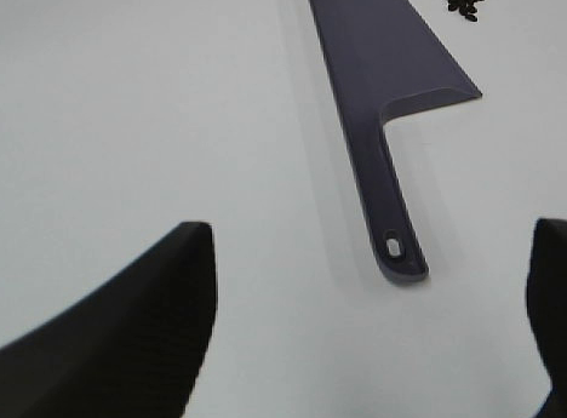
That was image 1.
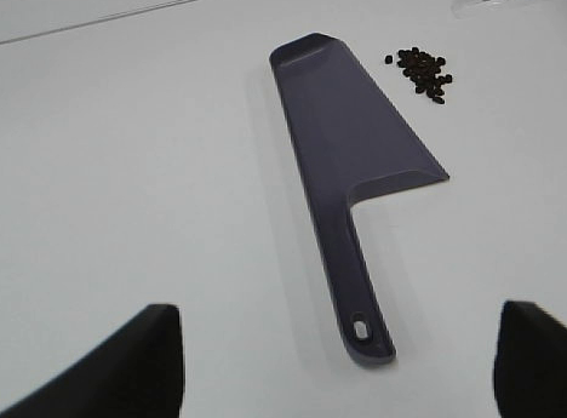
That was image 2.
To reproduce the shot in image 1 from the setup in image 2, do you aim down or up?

down

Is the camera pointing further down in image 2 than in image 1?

no

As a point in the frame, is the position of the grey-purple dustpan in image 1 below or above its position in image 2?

above

